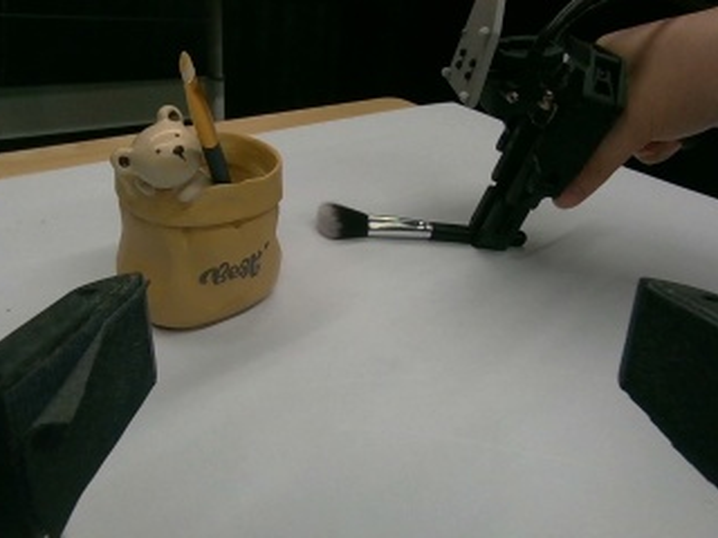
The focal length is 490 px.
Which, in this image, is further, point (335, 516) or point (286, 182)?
point (286, 182)

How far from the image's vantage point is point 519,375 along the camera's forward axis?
0.827 ft

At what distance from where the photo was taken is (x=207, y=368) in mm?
224

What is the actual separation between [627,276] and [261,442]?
28.5 cm

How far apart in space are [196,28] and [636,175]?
153.7 cm

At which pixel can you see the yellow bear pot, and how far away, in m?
(203,238), 0.216 m

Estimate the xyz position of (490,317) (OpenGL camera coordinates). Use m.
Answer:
(0.077, -0.028, -0.290)

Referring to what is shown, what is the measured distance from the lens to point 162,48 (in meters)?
1.575

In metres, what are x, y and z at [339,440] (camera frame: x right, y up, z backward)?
(-0.008, -0.072, -0.203)

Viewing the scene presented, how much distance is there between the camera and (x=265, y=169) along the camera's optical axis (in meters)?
0.254

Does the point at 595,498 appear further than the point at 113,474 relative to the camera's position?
Yes

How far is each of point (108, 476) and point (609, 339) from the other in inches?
10.43

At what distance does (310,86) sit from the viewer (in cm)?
221.4

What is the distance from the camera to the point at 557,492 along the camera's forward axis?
0.653ft

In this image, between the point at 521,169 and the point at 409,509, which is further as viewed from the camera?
the point at 521,169

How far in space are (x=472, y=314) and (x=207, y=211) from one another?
0.162 meters

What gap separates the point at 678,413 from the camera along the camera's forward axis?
83 mm

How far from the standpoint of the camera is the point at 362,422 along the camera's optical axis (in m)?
0.213
